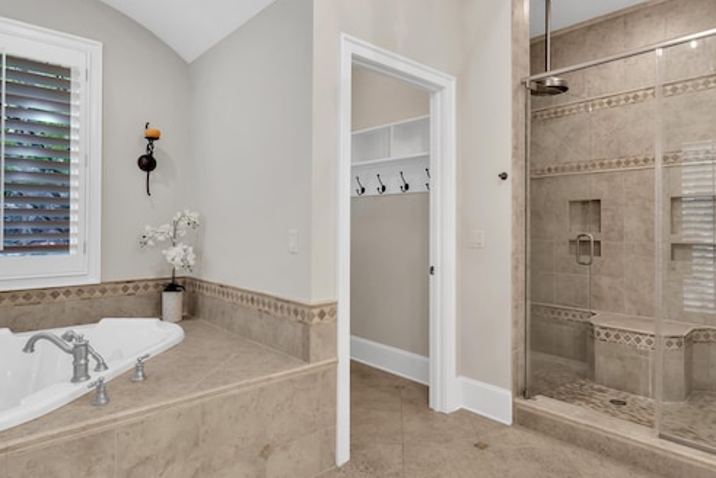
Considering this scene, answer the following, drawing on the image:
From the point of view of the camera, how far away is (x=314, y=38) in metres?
2.11

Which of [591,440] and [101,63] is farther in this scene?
[101,63]

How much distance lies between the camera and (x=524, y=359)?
8.90 ft

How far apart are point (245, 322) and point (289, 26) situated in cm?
164

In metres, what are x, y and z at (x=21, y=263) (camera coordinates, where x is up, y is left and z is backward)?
(-0.13, 1.88, -2.59)

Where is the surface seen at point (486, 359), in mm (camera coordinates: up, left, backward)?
(-756, -812, -2777)

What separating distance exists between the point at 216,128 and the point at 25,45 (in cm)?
109

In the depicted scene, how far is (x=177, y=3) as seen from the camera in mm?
2698

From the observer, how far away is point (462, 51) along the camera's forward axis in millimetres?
2864

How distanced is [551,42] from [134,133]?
3.36m

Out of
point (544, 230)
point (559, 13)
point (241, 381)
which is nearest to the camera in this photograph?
point (241, 381)

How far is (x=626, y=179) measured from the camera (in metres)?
3.10

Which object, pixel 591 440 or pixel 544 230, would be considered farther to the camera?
pixel 544 230

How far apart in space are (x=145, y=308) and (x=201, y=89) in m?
1.54

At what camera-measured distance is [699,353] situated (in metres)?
2.13

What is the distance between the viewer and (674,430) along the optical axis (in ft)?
6.97

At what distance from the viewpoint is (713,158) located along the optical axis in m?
2.07

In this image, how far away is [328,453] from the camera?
2173 millimetres

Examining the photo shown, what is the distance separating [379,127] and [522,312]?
6.20ft

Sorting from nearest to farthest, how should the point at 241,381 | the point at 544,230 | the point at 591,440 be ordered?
the point at 241,381 → the point at 591,440 → the point at 544,230

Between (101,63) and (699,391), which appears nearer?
(699,391)

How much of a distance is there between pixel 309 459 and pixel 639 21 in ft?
12.2

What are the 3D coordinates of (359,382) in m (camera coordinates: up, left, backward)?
(-1.07, -0.02, -3.35)
